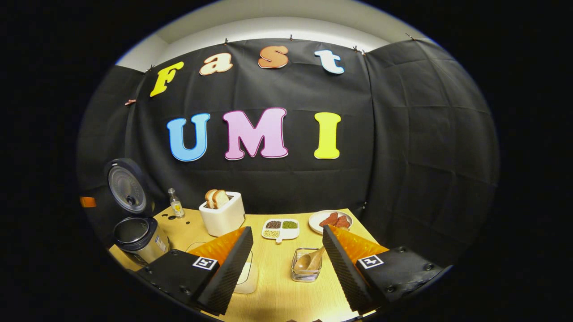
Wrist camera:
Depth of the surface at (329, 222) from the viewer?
approx. 22.1 in

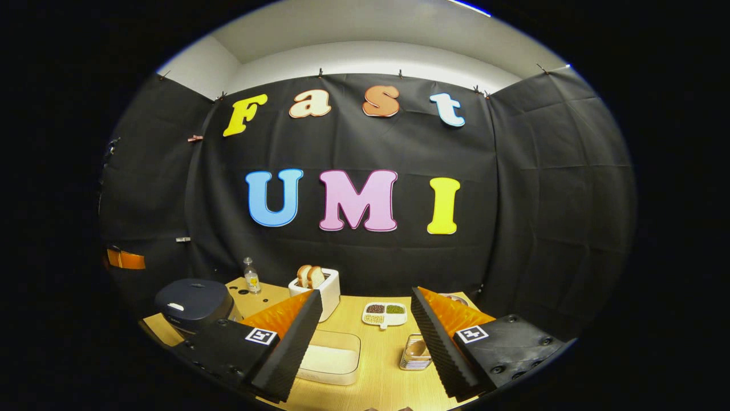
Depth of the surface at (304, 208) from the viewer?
approx. 32.5 in

